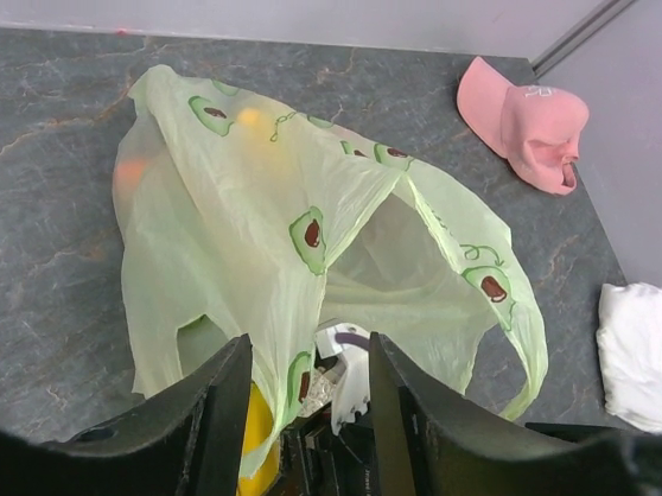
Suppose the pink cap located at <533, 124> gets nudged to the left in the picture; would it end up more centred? Yes
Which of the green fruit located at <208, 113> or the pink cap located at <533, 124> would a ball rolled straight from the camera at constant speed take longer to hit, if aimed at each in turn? The pink cap
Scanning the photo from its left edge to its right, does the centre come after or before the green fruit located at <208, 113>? After
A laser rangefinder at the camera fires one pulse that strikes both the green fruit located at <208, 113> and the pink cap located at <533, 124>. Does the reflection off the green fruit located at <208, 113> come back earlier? Yes
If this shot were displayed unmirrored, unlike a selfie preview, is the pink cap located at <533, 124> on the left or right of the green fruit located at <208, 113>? Right
